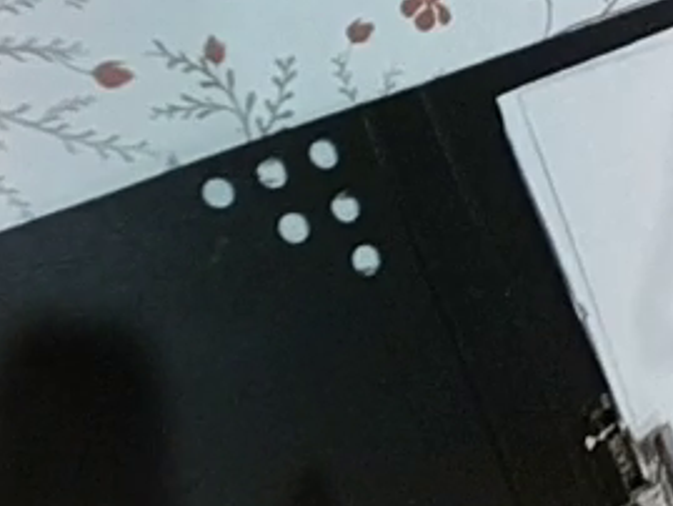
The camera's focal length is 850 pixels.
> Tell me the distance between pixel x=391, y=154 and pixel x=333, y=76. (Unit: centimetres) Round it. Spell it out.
three centimetres
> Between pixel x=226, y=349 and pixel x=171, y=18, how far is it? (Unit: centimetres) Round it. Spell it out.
nine centimetres
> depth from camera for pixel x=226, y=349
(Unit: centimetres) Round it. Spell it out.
twenty-one centimetres
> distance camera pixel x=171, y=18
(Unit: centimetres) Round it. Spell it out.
twenty-one centimetres
